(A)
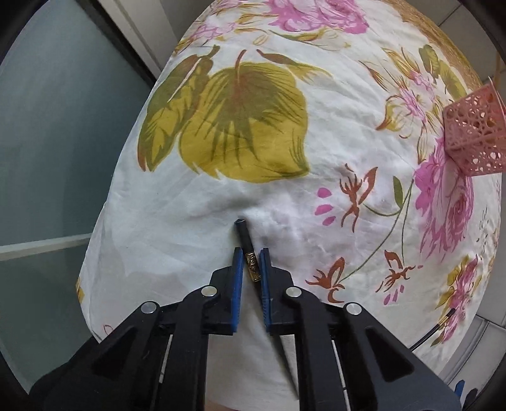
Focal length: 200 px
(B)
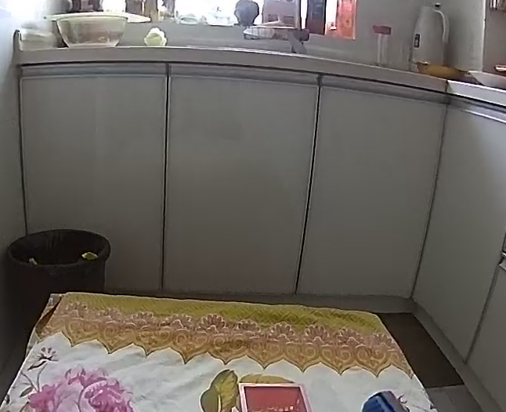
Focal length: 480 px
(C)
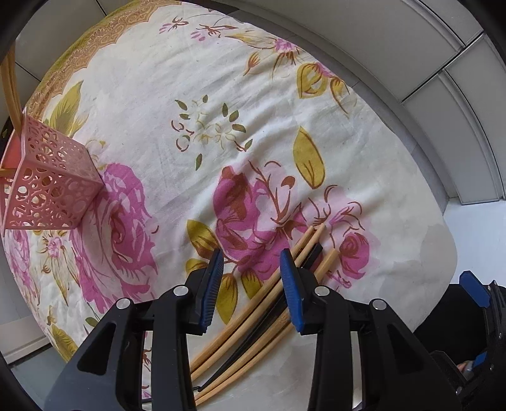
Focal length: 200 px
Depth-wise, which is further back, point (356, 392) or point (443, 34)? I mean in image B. Point (443, 34) sits farther back.
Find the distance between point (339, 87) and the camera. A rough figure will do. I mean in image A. Point (339, 87) sits about 5 in away.
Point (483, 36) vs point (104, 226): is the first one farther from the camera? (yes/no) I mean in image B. Yes
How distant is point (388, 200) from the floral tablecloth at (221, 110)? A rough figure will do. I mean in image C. Just about 7 in.
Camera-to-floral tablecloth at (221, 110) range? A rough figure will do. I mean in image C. Its depth is about 6 in.
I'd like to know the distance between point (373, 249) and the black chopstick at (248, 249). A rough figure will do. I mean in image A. My estimate is 4 in.
